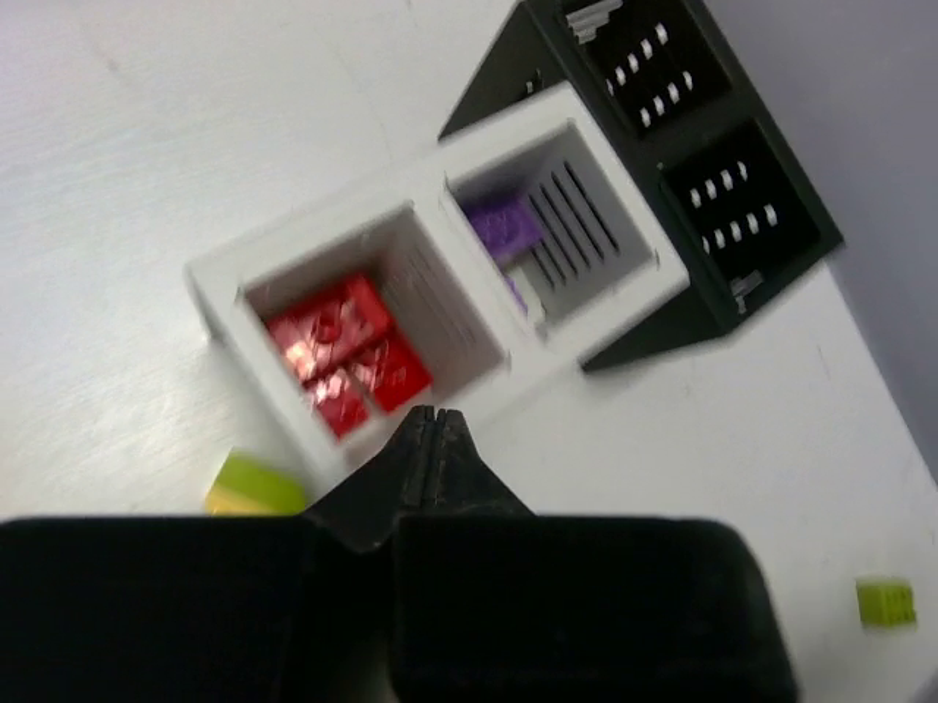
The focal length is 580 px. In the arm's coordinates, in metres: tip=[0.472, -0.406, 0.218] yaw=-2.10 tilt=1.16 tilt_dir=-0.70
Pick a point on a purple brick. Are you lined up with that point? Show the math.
Purple brick: pixel (506, 227)
Going straight down, the gripper lands at: (327, 462)
Error right in the picture ~ 0.075 m
Error up in the picture ~ 0.121 m
Picture right, in the arm's axes = (cos(yaw), sin(yaw)) = (cos(-2.10), sin(-2.10)) = (-0.505, -0.863)
Picture up, in the arm's axes = (-sin(yaw), cos(yaw)) = (0.863, -0.505)
Move = error right * picture right + error up * picture up = 0.075 * (-0.505, -0.863) + 0.121 * (0.863, -0.505) = (0.067, -0.126) m
Target = tip + move = (0.472, -0.406) + (0.067, -0.126) = (0.539, -0.532) m
Length of the move = sqrt(0.067**2 + (-0.126)**2) = 0.143 m
Lined up (within 0.02 m)? 0.143 >= 0.02, so no
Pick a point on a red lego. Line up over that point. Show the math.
Red lego: pixel (389, 369)
Going straight down, the gripper lands at: (327, 462)
Error right in the picture ~ 0.021 m
Error up in the picture ~ 0.045 m
Picture right, in the arm's axes = (cos(yaw), sin(yaw)) = (cos(-2.10), sin(-2.10)) = (-0.505, -0.863)
Picture up, in the arm's axes = (-sin(yaw), cos(yaw)) = (0.863, -0.505)
Move = error right * picture right + error up * picture up = 0.021 * (-0.505, -0.863) + 0.045 * (0.863, -0.505) = (0.028, -0.041) m
Target = tip + move = (0.472, -0.406) + (0.028, -0.041) = (0.500, -0.447) m
Length of the move = sqrt(0.028**2 + (-0.041)**2) = 0.050 m
Already lined up (within 0.02 m)? 0.050 >= 0.02, so no
